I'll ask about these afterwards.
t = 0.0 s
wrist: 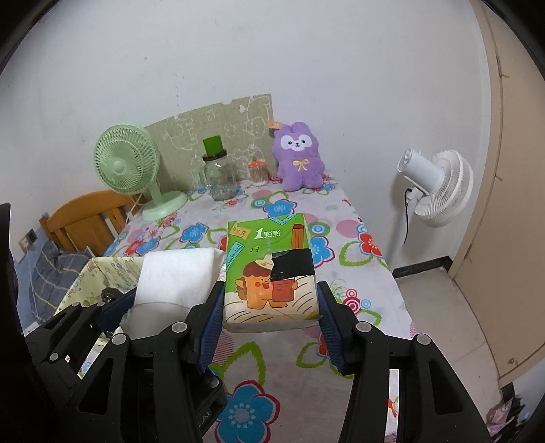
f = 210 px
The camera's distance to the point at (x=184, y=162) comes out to 0.67 m.
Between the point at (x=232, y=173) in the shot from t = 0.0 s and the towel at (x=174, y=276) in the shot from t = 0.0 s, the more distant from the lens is the point at (x=232, y=173) in the shot from t = 0.0 s.
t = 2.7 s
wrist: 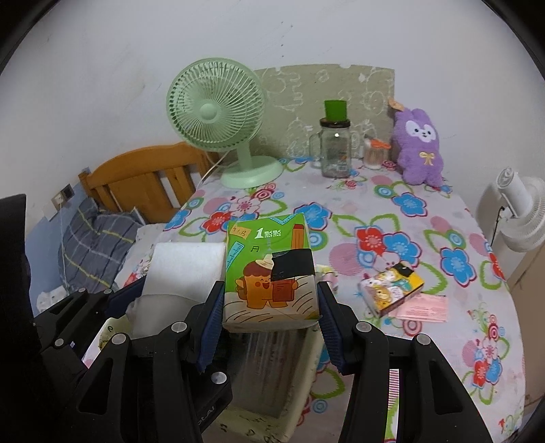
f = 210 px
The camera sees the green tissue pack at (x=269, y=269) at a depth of 0.11 m.
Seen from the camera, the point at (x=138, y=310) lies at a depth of 0.11 m.
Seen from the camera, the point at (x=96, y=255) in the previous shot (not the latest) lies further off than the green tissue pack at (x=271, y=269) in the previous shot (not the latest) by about 0.75 m.
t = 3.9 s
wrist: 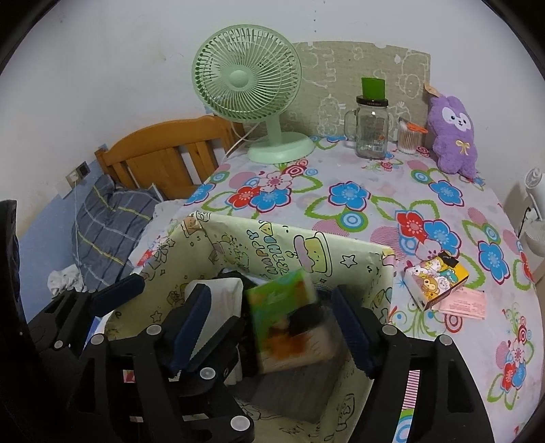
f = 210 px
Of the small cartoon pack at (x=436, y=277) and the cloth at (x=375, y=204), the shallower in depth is the small cartoon pack.
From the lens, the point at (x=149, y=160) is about 0.78 m away.
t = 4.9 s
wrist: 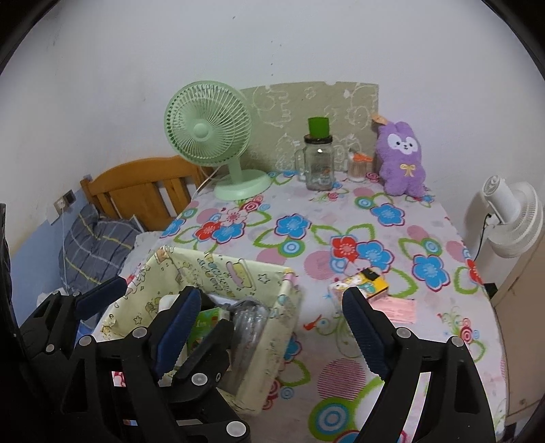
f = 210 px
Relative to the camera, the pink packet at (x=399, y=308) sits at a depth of 0.24 m.
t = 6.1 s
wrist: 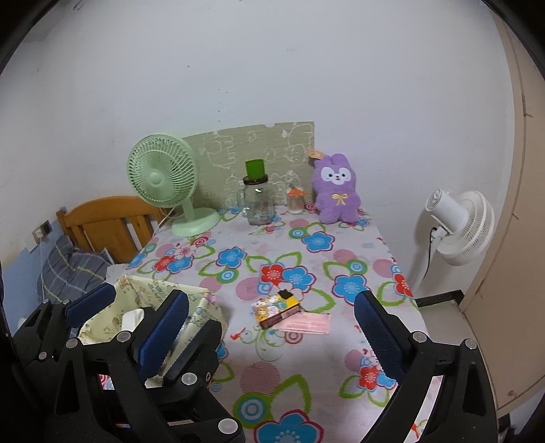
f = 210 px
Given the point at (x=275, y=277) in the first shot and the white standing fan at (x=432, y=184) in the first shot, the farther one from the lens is the white standing fan at (x=432, y=184) in the first shot.
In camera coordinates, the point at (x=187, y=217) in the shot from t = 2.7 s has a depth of 0.45 m.
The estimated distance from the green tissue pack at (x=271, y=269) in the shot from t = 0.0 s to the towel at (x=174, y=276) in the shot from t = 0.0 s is 0.07 m.
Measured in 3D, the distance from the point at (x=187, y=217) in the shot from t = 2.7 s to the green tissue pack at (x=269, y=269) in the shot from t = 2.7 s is 0.39 m.
